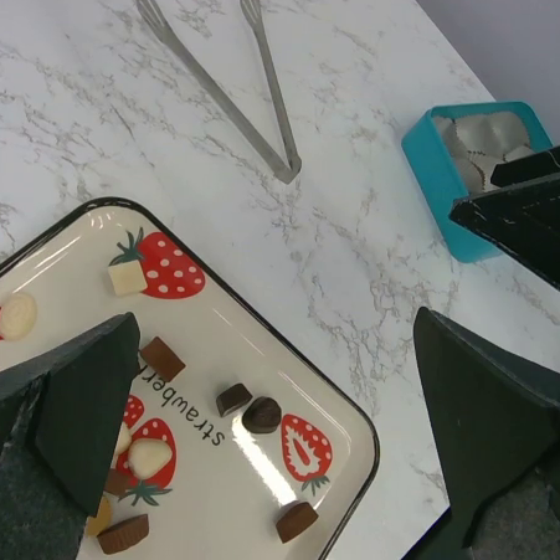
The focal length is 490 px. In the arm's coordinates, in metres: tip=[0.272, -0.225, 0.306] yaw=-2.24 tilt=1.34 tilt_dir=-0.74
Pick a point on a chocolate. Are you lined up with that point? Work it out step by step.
Chocolate: pixel (237, 395)
Spot straight below the gripper: (170, 434)
Error right in the picture ≈ 0.050 m
Error up in the picture ≈ 0.030 m
Picture right, in the arm's axes = (cos(yaw), sin(yaw)) = (cos(-2.24), sin(-2.24)) = (-0.620, -0.784)
Picture up, in the arm's axes = (-sin(yaw), cos(yaw)) = (0.784, -0.620)
Move = error right × picture right + error up × picture up = 0.050 × (-0.620, -0.784) + 0.030 × (0.784, -0.620) = (-0.007, -0.058) m
Goal = tip + move = (0.272, -0.225) + (-0.007, -0.058) = (0.265, -0.283) m
Distance to move = √((-0.007)² + (-0.058)²) = 0.058 m
Lined up (within 0.02 m)? 0.058 ≥ 0.02, so no
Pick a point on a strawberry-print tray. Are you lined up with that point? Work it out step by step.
Strawberry-print tray: pixel (215, 503)
Spot straight below the gripper: (170, 434)
Error right in the picture ≈ 0.041 m
Error up in the picture ≈ -0.052 m
Picture right, in the arm's axes = (cos(yaw), sin(yaw)) = (cos(-2.24), sin(-2.24)) = (-0.620, -0.784)
Picture up, in the arm's axes = (-sin(yaw), cos(yaw)) = (0.784, -0.620)
Move = error right × picture right + error up × picture up = 0.041 × (-0.620, -0.784) + (-0.052) × (0.784, -0.620) = (-0.066, 0.000) m
Goal = tip + move = (0.272, -0.225) + (-0.066, 0.000) = (0.206, -0.225) m
Distance to move = √((-0.066)² + 0.000²) = 0.066 m
Lined up (within 0.02 m)? 0.066 ≥ 0.02, so no
